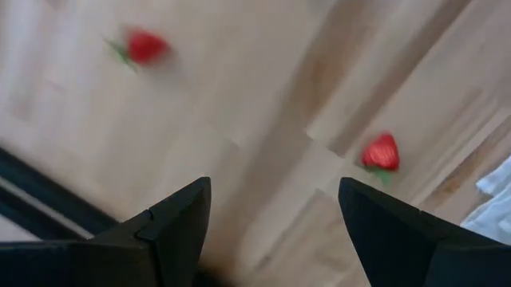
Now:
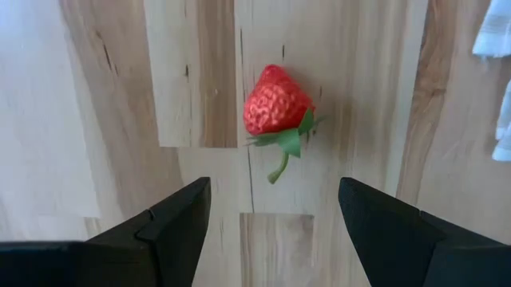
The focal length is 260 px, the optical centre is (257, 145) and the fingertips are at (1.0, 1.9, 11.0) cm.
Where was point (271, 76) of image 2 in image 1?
[388, 139]
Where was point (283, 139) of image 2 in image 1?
[379, 173]
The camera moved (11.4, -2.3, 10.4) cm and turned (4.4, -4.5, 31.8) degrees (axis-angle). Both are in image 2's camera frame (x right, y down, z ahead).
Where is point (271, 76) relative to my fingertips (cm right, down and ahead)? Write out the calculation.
In image 1: (388, 139)
Lens distortion: small
Without the rotation = (388, 139) rotated by (-4.4, 4.5, -31.8) degrees = (394, 82)
Disparity in x = 394 - 271 = 123 px
Pixels from centre = 394 - 257 = 137 px
Depth = (focal length × move right - pixels from centre × move ahead) / disparity = (260 × 11.4 - 137 × 10.4) / 123 = (2964 - 1424.8) / 123 = 1539.2 / 123 = 12.5 cm
Right of the camera = (x - centre x) × depth / focal length = (271 - 257) × 12.5 / 260 = 0.7 cm
Down from the camera = (y - centre y) × depth / focal length = (76 - 145) × 12.5 / 260 = -3.3 cm
Offset = (right, down, depth) - fingertips = (0.7, -3.3, 12.5) - (1.0, 1.9, 11.0) = (-0.3, -5.2, 1.5) cm
Would closing now pinch that exact spot? no
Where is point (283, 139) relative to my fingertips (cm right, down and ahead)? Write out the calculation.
In image 1: (379, 173)
Lens distortion: small
Without the rotation = (379, 173) rotated by (-4.4, 4.5, -31.8) degrees = (406, 116)
Disparity in x = 406 - 283 = 123 px
Pixels from centre = 406 - 257 = 149 px
Depth = (focal length × move right - pixels from centre × move ahead) / disparity = (260 × 11.4 - 149 × 10.4) / 123 = (2964 - 1549.6) / 123 = 1414.4 / 123 = 11.5 cm
Right of the camera = (x - centre x) × depth / focal length = (283 - 257) × 11.5 / 260 = 1.1 cm
Down from the camera = (y - centre y) × depth / focal length = (139 - 145) × 11.5 / 260 = -0.3 cm
Offset = (right, down, depth) - fingertips = (1.1, -0.3, 11.5) - (1.0, 1.9, 11.0) = (0.1, -2.2, 0.5) cm
Would closing now pinch that exact spot? no
